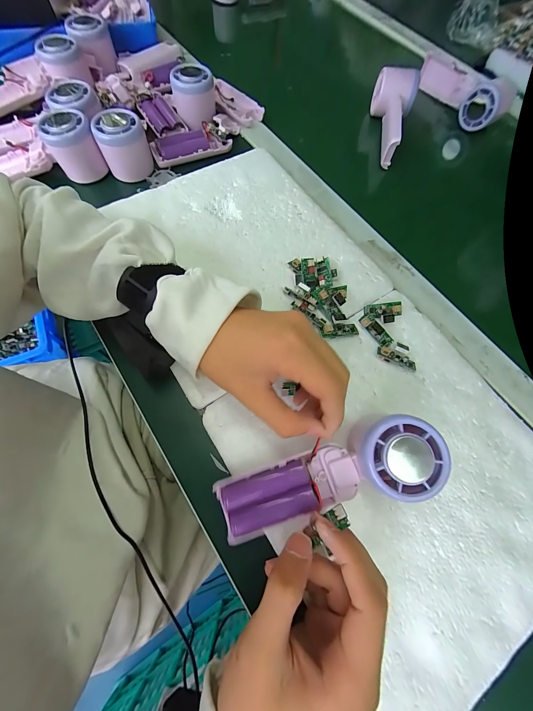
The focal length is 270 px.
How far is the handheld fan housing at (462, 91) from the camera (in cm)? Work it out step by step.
Edges: (420, 71), (511, 106)
True size ≈ 15.9 cm
Size in the image = √((511 − 420)² + (106 − 71)²) = 97 px
Distance from the camera = focal length × true size ÷ size in the image = 270 × 15.9 ÷ 97 = 44.3 cm
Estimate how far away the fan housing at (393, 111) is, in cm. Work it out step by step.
Edges: (414, 69), (381, 168)
True size ≈ 15.4 cm
Size in the image = √((414 − 381)² + (168 − 69)²) = 104 px
Distance from the camera = focal length × true size ÷ size in the image = 270 × 15.4 ÷ 104 = 40.0 cm
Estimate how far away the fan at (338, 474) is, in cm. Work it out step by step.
Edges: (219, 503), (447, 448)
True size ≈ 17.5 cm
Size in the image = √((447 − 219)² + (503 − 448)²) = 235 px
Distance from the camera = focal length × true size ÷ size in the image = 270 × 17.5 ÷ 235 = 20.1 cm
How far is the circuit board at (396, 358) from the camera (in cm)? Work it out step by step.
Edges: (377, 350), (415, 364)
True size ≈ 4.0 cm
Size in the image = √((415 − 377)² + (364 − 350)²) = 40 px
Distance from the camera = focal length × true size ÷ size in the image = 270 × 4.0 ÷ 40 = 27.0 cm
